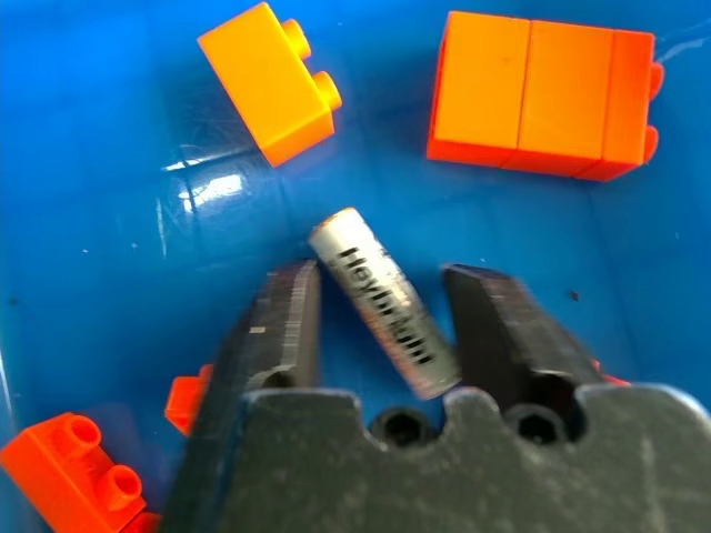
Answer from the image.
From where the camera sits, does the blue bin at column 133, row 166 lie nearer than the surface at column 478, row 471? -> No.
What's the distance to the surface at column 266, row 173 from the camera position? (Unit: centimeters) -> It's about 11.2 centimeters away.
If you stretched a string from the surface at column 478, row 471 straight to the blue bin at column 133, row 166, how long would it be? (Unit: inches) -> Approximately 4.2 inches.
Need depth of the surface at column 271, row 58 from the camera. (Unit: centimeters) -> Approximately 9.4 centimeters.
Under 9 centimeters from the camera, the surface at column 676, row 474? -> Yes.
